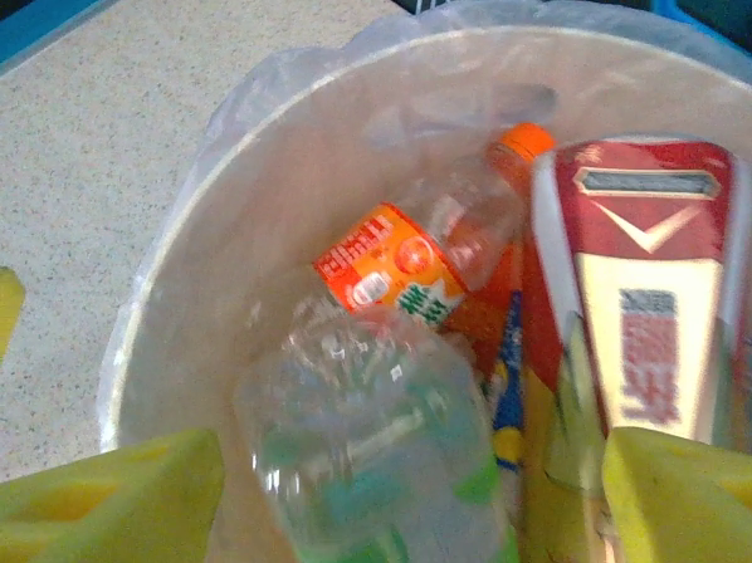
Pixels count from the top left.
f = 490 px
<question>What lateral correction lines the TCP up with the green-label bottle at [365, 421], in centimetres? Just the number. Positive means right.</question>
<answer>-1.8</answer>
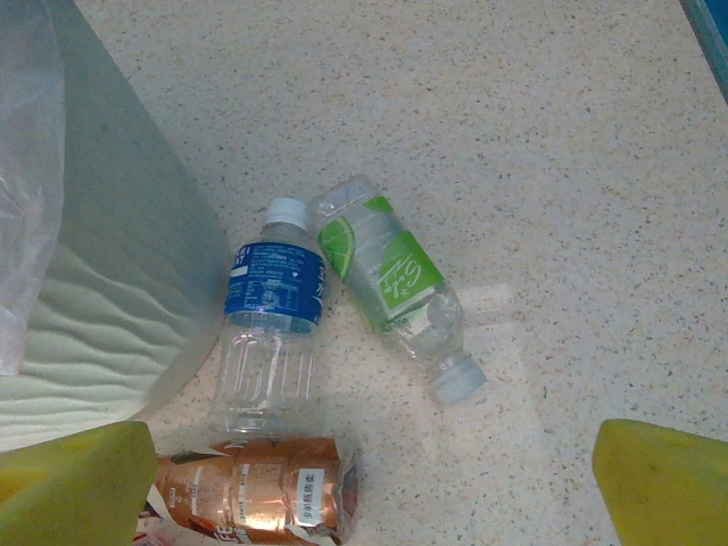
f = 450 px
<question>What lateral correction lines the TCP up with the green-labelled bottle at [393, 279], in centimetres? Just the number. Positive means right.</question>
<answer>1.5</answer>
